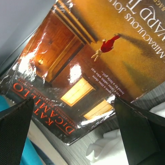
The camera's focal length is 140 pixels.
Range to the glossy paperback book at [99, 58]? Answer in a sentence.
The glossy paperback book at [99, 58] lies at roughly 14 centimeters from the camera.
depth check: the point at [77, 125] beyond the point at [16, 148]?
Yes
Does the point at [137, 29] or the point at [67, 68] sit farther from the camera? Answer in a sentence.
Comparing how far the point at [137, 29] and the point at [67, 68] are from the camera, the farther is the point at [67, 68].
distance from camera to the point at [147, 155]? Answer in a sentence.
Along the camera's viewing axis, the point at [147, 155] is 8 centimeters out.
